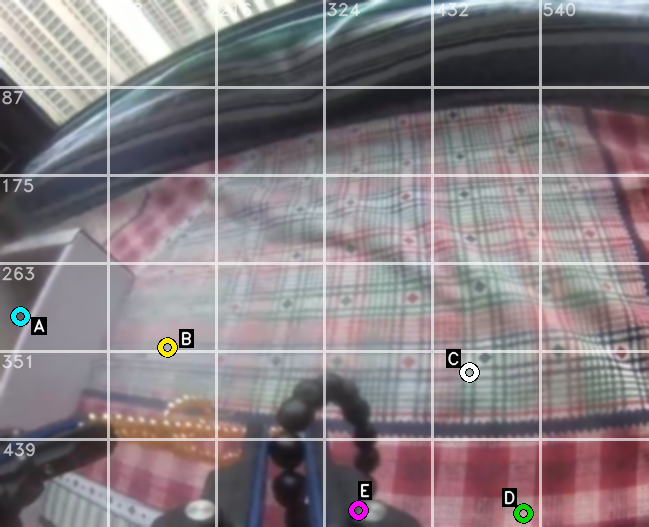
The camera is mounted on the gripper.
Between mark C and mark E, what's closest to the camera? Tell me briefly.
Mark E, by the look of it.
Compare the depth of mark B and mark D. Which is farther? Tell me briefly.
Probably mark B.
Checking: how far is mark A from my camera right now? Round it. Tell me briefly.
Around 53 cm.
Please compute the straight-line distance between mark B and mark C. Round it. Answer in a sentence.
My estimate is 27 cm.
